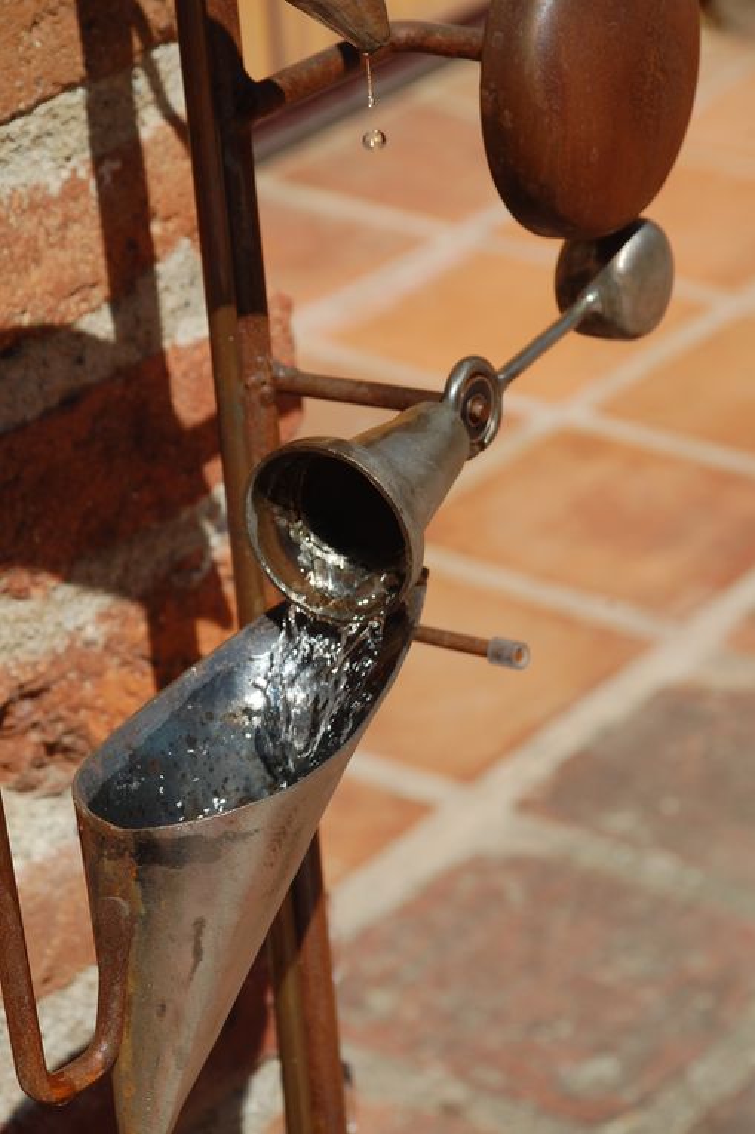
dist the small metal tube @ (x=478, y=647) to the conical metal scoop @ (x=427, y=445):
0.5 feet
